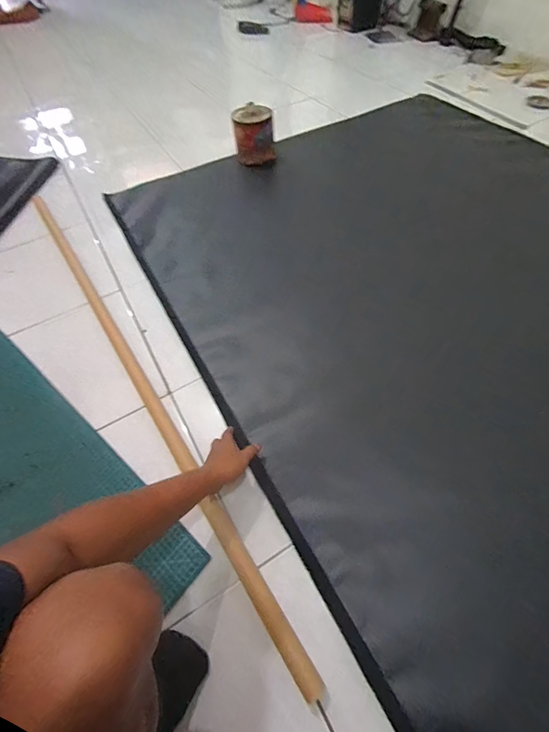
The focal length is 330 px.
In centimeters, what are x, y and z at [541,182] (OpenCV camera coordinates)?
(101.6, -70.1, 126.2)

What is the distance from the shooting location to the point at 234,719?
0.46 meters

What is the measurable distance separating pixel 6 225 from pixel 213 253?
768mm

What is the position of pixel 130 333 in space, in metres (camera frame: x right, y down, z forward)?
(-0.377, -0.086, 0.865)

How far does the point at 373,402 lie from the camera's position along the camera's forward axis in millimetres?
781

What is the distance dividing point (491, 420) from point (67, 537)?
1487mm

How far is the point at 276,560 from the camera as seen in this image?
0.56m

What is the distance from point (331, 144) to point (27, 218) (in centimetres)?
121.2

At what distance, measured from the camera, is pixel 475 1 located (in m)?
1.75

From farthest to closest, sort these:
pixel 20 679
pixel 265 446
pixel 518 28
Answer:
pixel 518 28 > pixel 265 446 > pixel 20 679

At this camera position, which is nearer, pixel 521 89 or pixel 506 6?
pixel 521 89

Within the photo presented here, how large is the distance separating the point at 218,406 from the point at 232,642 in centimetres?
40.1

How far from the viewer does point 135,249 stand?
1.04m

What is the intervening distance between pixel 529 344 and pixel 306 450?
119.1cm

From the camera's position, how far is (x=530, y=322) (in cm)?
133.7

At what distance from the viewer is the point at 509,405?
4.349 ft

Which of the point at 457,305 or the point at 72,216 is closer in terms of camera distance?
the point at 72,216

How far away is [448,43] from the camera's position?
1.89 m

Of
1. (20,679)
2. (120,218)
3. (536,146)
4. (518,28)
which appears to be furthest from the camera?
(518,28)

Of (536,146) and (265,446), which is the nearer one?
(265,446)

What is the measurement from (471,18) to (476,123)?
1.01 meters

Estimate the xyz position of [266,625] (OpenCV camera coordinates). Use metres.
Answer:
(-0.013, 0.404, 0.517)

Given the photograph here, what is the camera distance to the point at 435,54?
6.173 ft
